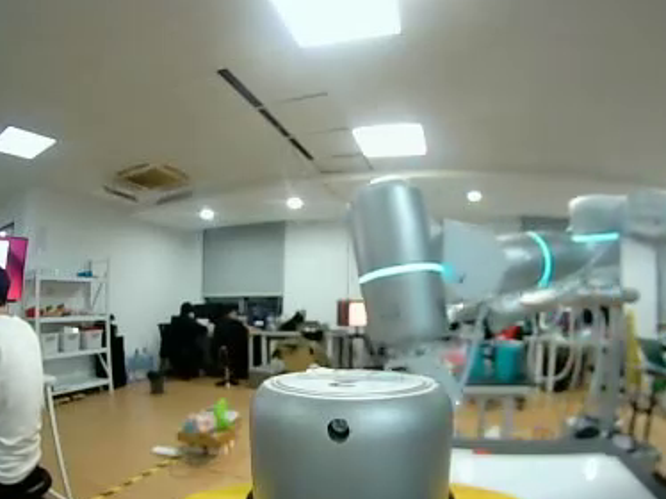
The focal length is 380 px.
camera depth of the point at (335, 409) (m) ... 0.07
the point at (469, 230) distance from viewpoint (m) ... 0.45
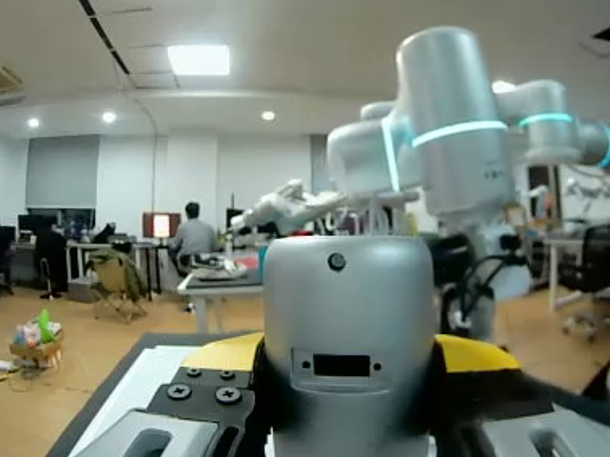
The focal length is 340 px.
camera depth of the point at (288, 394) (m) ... 0.08
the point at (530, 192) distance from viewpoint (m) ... 4.25
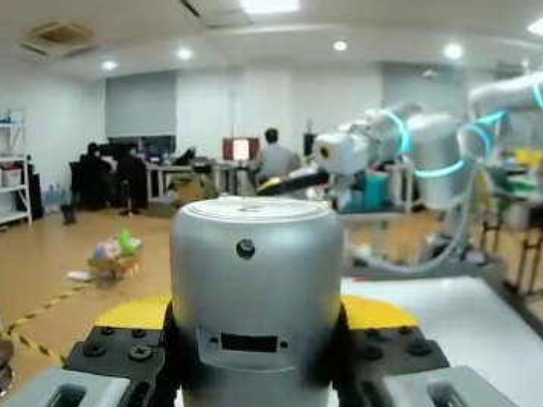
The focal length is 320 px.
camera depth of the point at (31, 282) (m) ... 2.10
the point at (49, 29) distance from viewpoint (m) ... 2.83
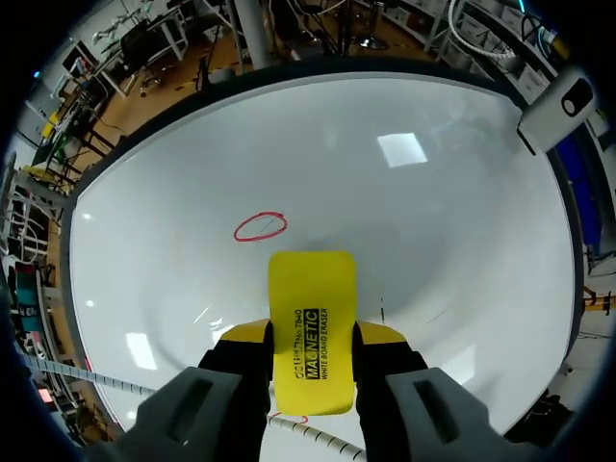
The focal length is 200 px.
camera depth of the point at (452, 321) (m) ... 0.13
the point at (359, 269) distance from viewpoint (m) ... 0.14
